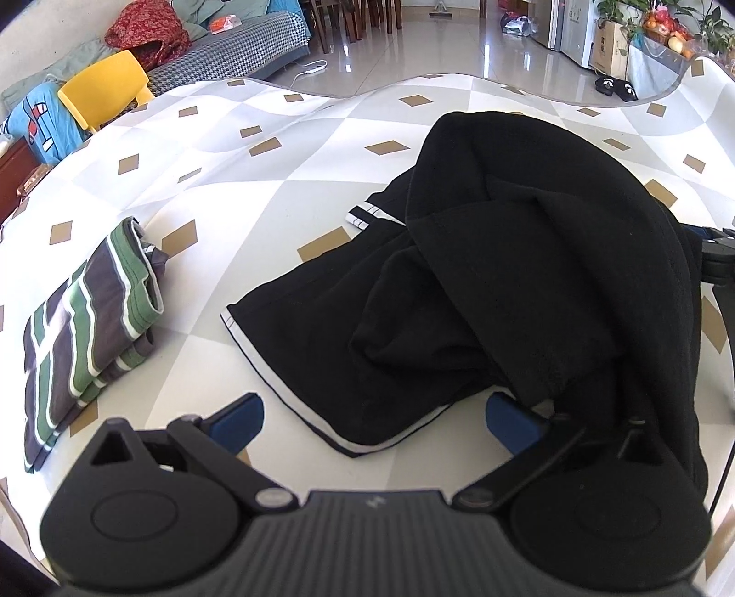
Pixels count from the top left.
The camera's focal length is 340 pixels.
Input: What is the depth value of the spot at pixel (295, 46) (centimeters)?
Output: 146.6
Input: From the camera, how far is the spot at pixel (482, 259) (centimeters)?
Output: 16.2
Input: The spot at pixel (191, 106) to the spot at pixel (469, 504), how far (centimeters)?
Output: 84.8
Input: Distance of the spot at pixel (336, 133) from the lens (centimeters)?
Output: 41.4
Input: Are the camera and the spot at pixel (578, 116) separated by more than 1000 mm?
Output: No
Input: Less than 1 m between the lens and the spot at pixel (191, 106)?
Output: Yes
